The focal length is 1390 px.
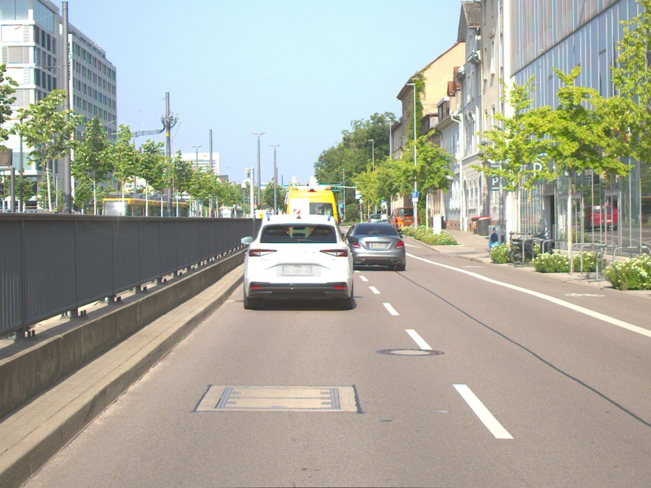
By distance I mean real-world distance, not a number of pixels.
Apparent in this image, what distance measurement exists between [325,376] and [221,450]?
4.04 metres

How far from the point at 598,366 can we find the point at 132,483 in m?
7.56

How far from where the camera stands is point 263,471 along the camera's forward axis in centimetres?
825

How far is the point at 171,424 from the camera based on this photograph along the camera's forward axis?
402 inches

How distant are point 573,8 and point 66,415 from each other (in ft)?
179

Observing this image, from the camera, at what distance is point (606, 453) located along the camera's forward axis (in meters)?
8.98

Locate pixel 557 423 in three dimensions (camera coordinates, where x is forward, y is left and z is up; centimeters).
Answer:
(1034, -172, -132)

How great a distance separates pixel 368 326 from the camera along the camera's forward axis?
755 inches

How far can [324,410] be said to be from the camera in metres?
10.9

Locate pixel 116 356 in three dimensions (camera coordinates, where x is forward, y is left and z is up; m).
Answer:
(13.35, 2.01, -1.07)

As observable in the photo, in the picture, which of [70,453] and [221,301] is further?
[221,301]

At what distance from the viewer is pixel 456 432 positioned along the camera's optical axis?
977 centimetres

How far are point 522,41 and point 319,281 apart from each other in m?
57.3

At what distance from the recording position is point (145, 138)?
230 ft

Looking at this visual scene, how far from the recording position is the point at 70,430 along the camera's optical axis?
30.0 ft

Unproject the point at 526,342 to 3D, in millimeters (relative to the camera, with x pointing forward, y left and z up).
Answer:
(16960, -2439, -1193)

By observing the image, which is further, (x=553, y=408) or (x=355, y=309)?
(x=355, y=309)

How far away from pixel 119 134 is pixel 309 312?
40.2 m

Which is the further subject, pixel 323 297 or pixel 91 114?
pixel 91 114

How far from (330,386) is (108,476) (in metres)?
4.60

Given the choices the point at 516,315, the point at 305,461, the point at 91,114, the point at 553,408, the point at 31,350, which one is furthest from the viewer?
the point at 91,114

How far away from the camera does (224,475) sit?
8.21m

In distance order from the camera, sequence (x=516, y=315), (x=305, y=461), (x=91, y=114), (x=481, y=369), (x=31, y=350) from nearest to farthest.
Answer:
(x=305, y=461) < (x=31, y=350) < (x=481, y=369) < (x=516, y=315) < (x=91, y=114)
